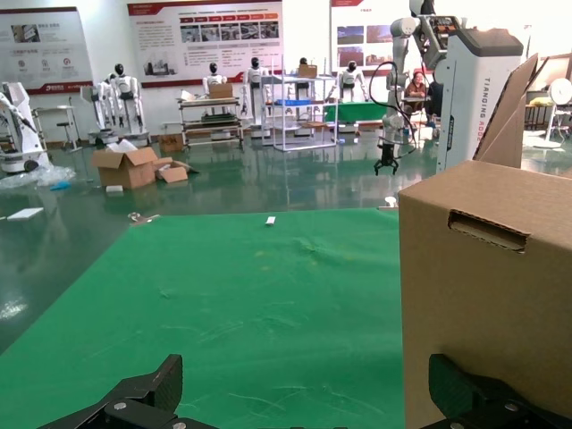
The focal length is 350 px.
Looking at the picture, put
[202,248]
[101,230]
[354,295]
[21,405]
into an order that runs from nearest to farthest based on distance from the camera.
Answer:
[21,405] → [354,295] → [202,248] → [101,230]

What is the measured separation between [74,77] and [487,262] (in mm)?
6863

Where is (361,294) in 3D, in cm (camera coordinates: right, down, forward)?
(13.2, 13.9, 59.5)

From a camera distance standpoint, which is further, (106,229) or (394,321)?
(106,229)

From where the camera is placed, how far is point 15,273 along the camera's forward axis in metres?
2.335

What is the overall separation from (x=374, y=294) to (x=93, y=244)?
261.9 centimetres

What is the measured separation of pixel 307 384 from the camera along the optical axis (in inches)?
16.70

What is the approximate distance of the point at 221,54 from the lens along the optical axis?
19.144 feet

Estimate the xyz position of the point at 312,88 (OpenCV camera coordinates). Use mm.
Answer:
(430, -1863, 5230)

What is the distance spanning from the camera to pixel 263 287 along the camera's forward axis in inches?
25.02

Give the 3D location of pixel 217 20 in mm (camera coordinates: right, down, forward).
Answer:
(-1075, -3141, 5675)

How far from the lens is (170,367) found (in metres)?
0.148

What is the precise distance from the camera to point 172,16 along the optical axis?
5.606 metres

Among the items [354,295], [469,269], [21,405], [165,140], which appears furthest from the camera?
[165,140]

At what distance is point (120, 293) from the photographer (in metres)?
0.635

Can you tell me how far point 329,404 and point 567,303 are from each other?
330 millimetres

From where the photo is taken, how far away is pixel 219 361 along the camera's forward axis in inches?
18.49

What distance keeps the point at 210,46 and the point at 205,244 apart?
5808 mm

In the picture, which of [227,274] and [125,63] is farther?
[125,63]

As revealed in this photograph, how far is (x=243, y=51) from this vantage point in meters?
5.825

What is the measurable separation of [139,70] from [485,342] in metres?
6.616

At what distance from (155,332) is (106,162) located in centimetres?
356.1

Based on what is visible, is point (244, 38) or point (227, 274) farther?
point (244, 38)
